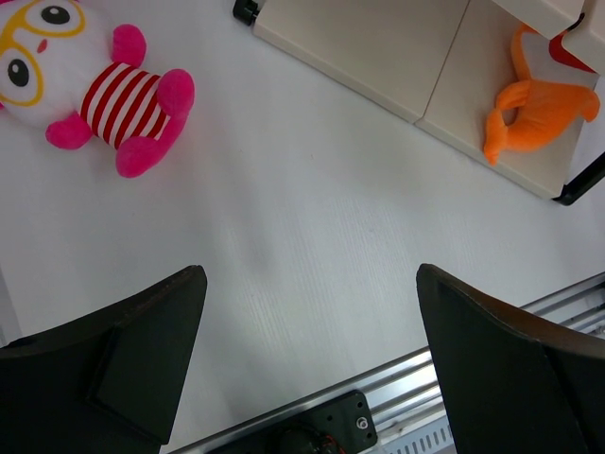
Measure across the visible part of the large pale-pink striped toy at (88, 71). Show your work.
Actual span: about 12.3 cm
Endpoints: (55, 146), (107, 29)
Span in the image = sqrt((107 - 55)^2 + (146 - 29)^2) = 128 px
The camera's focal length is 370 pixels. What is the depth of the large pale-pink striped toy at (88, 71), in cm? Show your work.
Depth = focal length * actual span / span in the image = 370 * 12.3 / 128 = 35.6 cm
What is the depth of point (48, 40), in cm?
31.9
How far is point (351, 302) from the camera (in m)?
0.46
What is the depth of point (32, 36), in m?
0.32
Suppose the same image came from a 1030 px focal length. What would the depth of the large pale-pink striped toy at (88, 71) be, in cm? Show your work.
Depth = focal length * actual span / span in the image = 1030 * 12.3 / 128 = 99.0 cm
